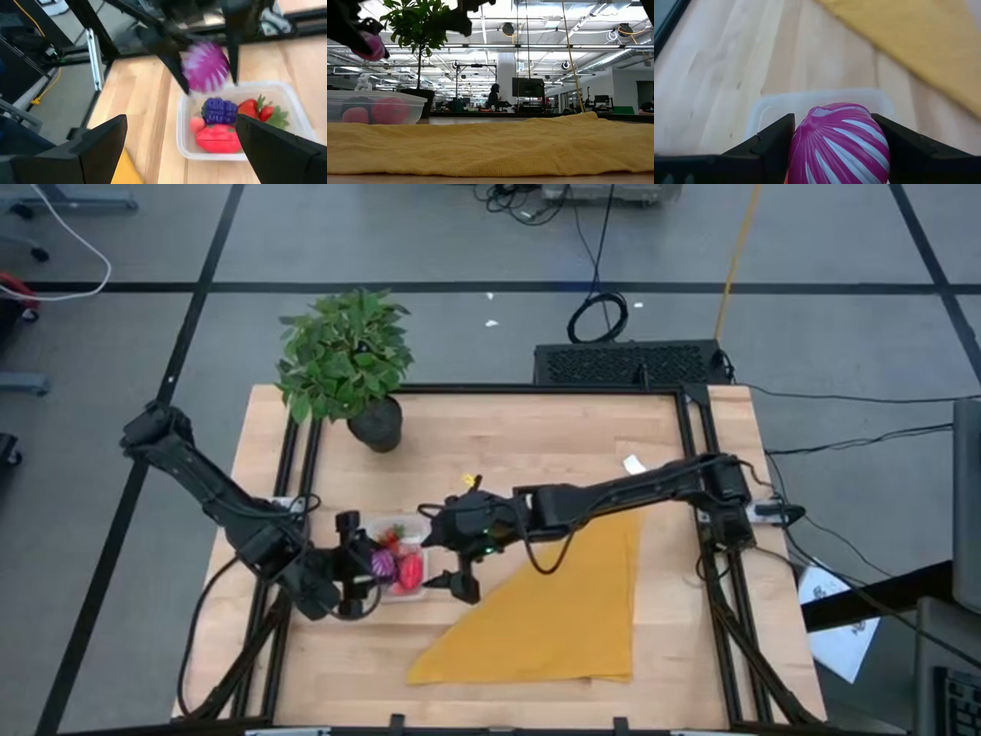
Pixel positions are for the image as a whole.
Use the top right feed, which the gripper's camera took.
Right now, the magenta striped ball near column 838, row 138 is 33 millimeters from the gripper tips.
